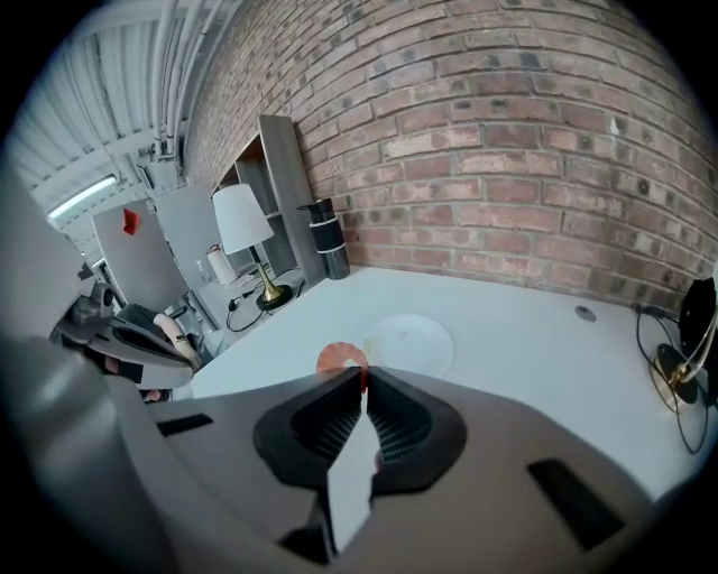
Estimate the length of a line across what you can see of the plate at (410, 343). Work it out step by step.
Actual size ≈ 15.1 cm
Opposite edges: (366, 334), (453, 350)
Size in the image = √((453 − 366)² + (350 − 334)²) = 88 px
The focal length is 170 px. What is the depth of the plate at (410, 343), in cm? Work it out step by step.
Distance = focal length × actual size ÷ size in the image = 170 × 15.1 ÷ 88 = 29.2 cm
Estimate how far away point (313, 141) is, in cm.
44.6
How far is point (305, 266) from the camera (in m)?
0.587
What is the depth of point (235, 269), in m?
0.894
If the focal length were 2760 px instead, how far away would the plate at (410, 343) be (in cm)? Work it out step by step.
Distance = focal length × actual size ÷ size in the image = 2760 × 15.1 ÷ 88 = 473.6 cm
